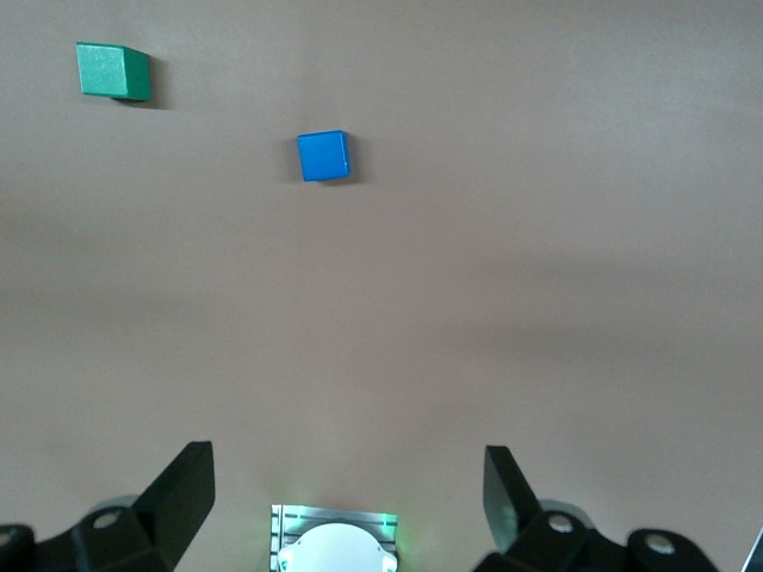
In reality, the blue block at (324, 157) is 5.1 centimetres wide.
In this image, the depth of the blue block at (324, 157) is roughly 49.8 centimetres.
